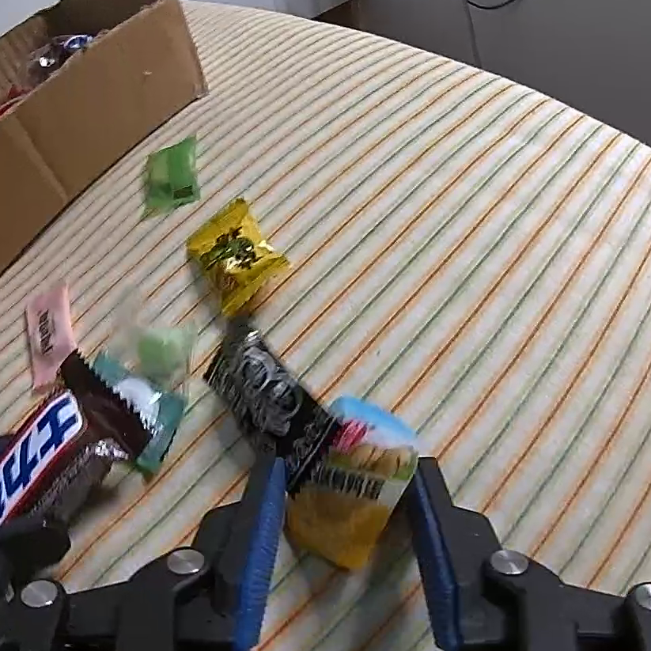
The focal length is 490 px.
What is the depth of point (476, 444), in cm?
12.9
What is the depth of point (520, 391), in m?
0.135
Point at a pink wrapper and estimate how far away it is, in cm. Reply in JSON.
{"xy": [49, 323], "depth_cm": 16.7}
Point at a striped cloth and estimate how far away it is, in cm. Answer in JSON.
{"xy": [624, 370], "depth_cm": 13.2}
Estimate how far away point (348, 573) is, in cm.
11.8
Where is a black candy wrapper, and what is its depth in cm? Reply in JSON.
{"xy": [278, 416], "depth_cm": 12.7}
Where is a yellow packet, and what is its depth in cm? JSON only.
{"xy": [233, 252], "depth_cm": 16.0}
